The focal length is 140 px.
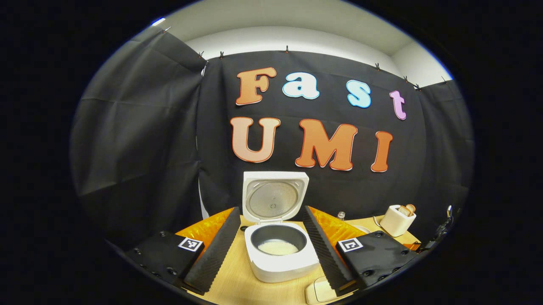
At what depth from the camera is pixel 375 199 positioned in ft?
2.34

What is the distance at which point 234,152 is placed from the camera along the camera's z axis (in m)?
0.85

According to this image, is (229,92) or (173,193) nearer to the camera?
(173,193)

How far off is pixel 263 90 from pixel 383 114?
0.84 meters

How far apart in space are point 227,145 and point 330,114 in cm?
69.9

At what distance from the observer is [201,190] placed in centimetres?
91.4

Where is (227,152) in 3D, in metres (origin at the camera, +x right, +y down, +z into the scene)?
(-0.301, -0.012, 0.892)

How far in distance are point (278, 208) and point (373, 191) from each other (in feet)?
2.38

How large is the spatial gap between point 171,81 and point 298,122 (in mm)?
834

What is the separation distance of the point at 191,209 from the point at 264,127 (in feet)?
2.77

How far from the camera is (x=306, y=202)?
2.614 feet

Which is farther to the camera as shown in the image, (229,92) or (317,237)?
(229,92)

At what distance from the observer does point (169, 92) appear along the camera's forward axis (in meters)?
0.54

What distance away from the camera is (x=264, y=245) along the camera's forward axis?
477mm

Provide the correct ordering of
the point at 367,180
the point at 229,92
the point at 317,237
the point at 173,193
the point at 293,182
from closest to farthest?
the point at 317,237 → the point at 293,182 → the point at 173,193 → the point at 367,180 → the point at 229,92

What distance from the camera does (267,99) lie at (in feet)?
2.54

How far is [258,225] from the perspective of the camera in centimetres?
47.5

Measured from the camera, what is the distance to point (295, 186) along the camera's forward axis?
46.3 centimetres

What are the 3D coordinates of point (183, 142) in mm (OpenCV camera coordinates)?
(-567, -83, 739)

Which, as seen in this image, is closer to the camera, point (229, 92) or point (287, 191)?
point (287, 191)

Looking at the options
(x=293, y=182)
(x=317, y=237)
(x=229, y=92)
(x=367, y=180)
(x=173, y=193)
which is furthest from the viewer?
(x=229, y=92)

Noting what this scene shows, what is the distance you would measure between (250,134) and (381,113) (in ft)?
2.97

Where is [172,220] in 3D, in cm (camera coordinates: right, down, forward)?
(-63.0, 48.5, 59.6)
